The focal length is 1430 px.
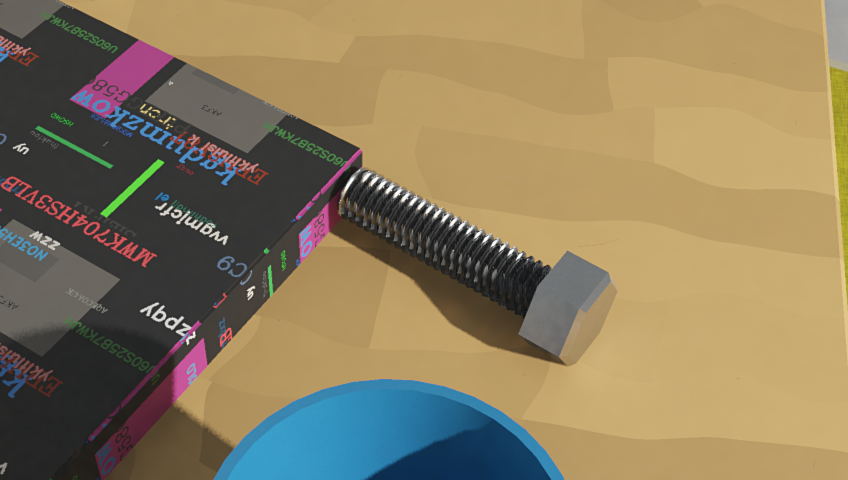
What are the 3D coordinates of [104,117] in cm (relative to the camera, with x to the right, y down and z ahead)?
(-11.2, -4.3, 49.9)

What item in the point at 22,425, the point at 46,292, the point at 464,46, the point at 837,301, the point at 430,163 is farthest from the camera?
the point at 464,46

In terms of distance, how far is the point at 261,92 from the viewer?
1.784 ft

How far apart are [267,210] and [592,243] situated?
0.376 ft

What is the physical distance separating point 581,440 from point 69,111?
211 millimetres

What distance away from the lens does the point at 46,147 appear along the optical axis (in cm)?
48.9

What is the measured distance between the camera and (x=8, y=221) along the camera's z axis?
0.467 metres

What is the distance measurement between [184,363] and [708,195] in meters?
0.199

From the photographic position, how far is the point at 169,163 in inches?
19.14

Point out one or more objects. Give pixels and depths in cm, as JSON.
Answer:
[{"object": "bolt", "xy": [487, 265], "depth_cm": 46.4}]

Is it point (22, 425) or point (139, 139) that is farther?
point (139, 139)

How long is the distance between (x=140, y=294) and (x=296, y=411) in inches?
4.72

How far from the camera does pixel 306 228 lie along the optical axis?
48.2cm

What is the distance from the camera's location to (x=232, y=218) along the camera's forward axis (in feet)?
1.546

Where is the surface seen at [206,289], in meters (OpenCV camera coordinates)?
(-0.069, 0.016, 0.452)

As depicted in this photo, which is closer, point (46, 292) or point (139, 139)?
point (46, 292)

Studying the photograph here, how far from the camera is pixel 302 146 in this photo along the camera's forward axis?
49.3cm

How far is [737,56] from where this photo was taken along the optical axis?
566 millimetres
